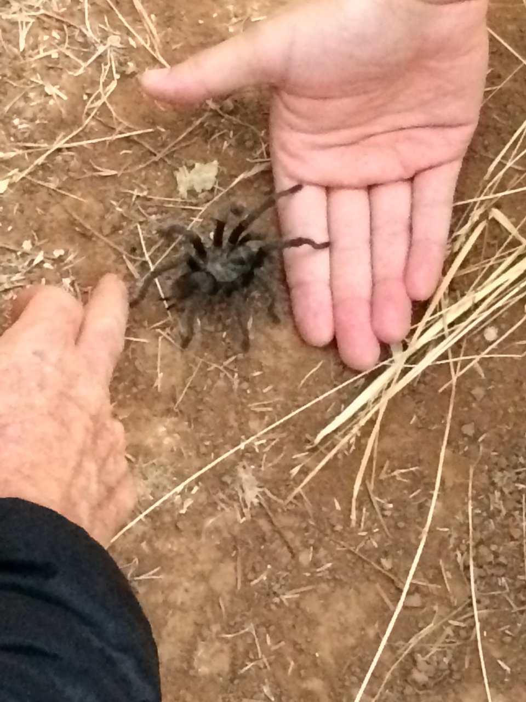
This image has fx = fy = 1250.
1. How long is the hairy spider at x=222, y=266, as best you can tell? Measure in centimetres. Format: JSON
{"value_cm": 8.8}
2. How much distance separates the camera from the hairy spider at x=222, y=266? Measure in centimetres. Format: JSON
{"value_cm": 52.5}
